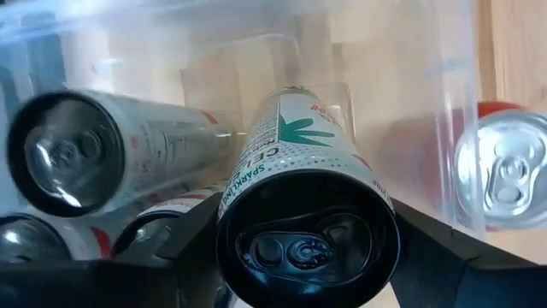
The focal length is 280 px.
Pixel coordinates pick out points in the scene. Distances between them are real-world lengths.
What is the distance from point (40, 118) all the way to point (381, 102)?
233mm

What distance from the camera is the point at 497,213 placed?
12.5 cm

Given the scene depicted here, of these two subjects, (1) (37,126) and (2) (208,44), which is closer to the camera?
(1) (37,126)

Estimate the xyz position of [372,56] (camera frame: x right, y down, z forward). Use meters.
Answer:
(0.085, -0.089, 0.242)

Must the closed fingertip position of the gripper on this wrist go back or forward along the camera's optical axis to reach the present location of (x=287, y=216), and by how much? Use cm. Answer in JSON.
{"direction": "back", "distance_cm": 3.1}

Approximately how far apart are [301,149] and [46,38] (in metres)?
0.345

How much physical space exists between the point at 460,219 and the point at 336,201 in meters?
0.096

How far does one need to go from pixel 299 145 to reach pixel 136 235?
7.8cm

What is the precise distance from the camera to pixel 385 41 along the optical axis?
0.787 feet

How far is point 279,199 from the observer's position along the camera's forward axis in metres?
0.078

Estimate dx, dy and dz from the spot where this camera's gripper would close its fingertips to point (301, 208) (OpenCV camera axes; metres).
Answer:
(-0.003, -0.005, -0.031)

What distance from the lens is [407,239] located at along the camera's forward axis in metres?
0.080

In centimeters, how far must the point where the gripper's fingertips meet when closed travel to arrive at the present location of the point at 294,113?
4.0

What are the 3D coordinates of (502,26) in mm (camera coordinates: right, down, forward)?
(186, -107, 226)

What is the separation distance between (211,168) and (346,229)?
14.7 cm

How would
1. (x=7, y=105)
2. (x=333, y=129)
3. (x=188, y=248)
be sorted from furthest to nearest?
(x=7, y=105) > (x=333, y=129) > (x=188, y=248)

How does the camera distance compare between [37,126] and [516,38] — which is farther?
[516,38]

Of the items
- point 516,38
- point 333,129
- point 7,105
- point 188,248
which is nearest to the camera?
point 188,248

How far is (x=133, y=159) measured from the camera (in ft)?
0.378

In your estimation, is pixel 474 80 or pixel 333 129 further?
pixel 474 80

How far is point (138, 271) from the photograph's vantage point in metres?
0.046

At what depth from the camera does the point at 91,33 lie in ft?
0.921

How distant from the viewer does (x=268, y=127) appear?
0.113 m

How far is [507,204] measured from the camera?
0.124m

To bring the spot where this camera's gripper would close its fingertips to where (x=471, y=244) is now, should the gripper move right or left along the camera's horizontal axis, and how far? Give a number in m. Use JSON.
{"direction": "right", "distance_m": 0.037}

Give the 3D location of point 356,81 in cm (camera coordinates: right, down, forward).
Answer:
(7.2, -6.7, 24.6)

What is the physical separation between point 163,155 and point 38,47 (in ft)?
0.897
